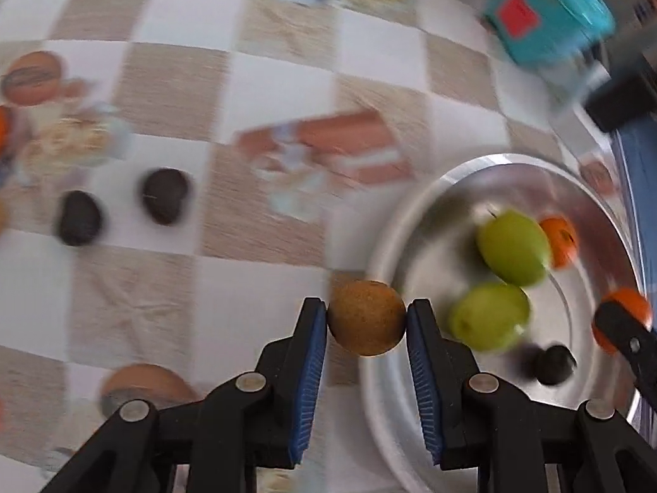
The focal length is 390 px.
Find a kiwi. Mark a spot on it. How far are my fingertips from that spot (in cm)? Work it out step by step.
Where the fingertips would meet: pixel (361, 307), depth ≈ 13.1 cm
Kiwi: pixel (367, 318), depth ≈ 11.7 cm
Forward = object depth - fingertip depth = 11.7 - 13.1 = -1.4 cm
Right of the fingertips ≈ 0.2 cm
Down from the fingertips ≈ 0.0 cm
Distance = sqrt(forward^2 + right^2 + down^2) = sqrt((-1.4)^2 + 0.2^2 + 0.0^2) = 1.4 cm
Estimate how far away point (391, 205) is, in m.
0.22
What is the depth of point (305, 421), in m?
0.07
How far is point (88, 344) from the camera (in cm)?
14.4
